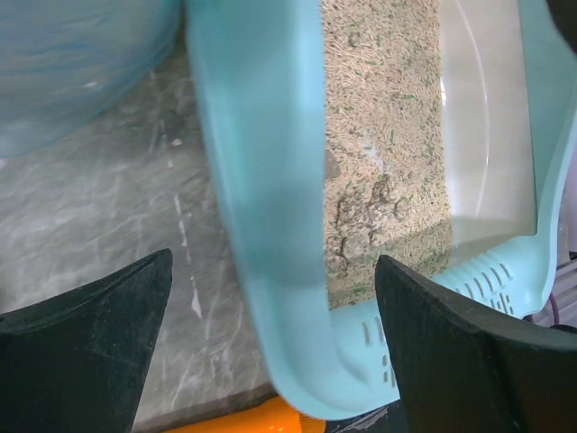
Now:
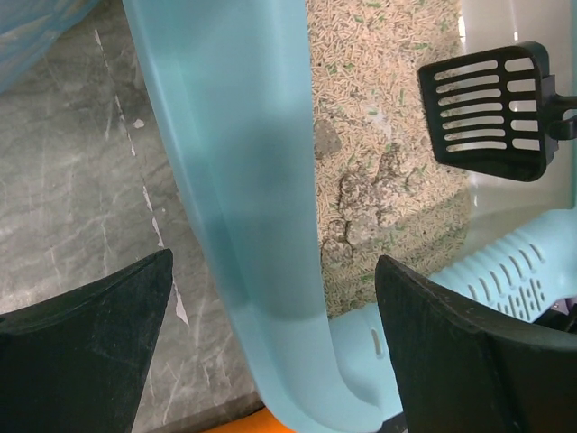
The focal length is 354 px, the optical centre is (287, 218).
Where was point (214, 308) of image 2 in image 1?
[224, 306]
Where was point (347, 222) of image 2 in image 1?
[343, 238]
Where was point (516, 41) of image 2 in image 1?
[486, 101]
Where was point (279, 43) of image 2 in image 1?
[305, 82]
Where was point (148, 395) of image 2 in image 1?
[160, 381]
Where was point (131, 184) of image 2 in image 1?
[165, 191]
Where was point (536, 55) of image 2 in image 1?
moved
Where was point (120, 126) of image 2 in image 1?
[162, 143]
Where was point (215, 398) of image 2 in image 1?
[218, 390]
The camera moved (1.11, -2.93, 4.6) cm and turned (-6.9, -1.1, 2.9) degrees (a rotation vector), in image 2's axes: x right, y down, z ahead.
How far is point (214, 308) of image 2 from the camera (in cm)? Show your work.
Same point in image 1: (224, 306)
Lens distortion: small
Without the rotation = (224, 306) rotated by (6.9, 1.1, -2.9) degrees = (236, 264)
Shift in y = 264 − 308 = -44 px
Pixels from centre = 264 − 218 = 46 px
Depth = (focal length × move down − pixels from centre × move ahead) / shift = (354 × (-2.93) − 46 × 4.6) / (-44) = (-1037.22 − 211.6) / (-44) = -1248.82 / (-44) = 28.4 cm
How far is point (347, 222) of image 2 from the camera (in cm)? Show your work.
Same point in image 1: (343, 238)
Lens distortion: small
Without the rotation = (343, 238) rotated by (6.9, 1.1, -2.9) degrees = (350, 192)
Shift in y = 192 − 222 = -30 px
Pixels from centre = 192 − 218 = -26 px
Depth = (focal length × move down − pixels from centre × move ahead) / shift = (354 × (-2.93) − (-26) × 4.6) / (-30) = (-1037.22 − (-119.6)) / (-30) = -917.62 / (-30) = 30.6 cm
